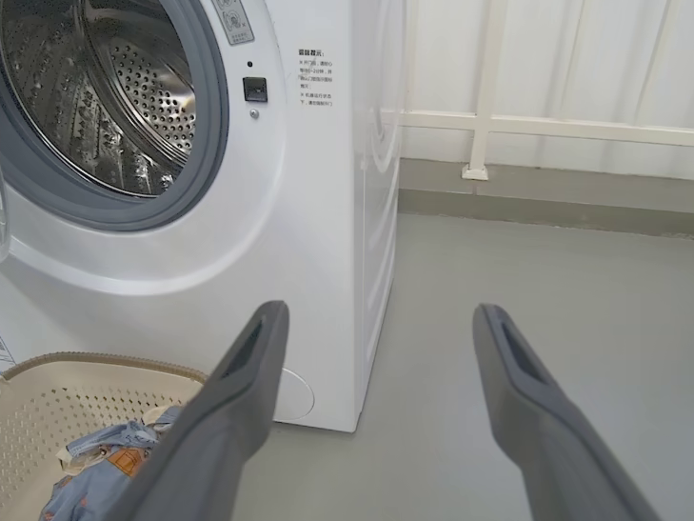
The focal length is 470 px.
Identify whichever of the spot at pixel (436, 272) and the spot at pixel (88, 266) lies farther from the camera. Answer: The spot at pixel (436, 272).
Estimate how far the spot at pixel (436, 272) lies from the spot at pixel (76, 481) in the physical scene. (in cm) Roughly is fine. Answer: About 70 cm.
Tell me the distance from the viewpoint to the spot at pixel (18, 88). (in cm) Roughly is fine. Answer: About 53 cm.
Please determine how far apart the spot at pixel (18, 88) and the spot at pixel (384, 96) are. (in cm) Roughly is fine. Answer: About 42 cm.
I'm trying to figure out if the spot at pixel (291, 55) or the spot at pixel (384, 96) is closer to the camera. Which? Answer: The spot at pixel (291, 55).
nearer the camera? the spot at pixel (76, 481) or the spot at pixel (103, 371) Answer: The spot at pixel (76, 481).
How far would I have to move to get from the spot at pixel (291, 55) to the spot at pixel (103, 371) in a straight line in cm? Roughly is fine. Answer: About 46 cm.
